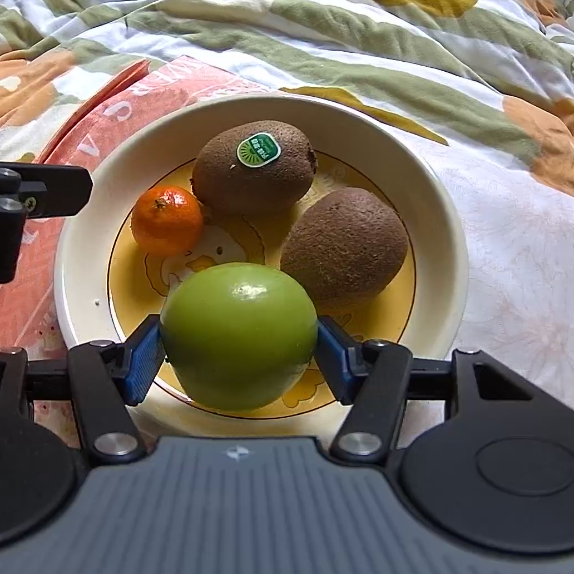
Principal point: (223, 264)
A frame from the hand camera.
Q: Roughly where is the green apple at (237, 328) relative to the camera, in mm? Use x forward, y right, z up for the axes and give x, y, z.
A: (113, 1, -29)
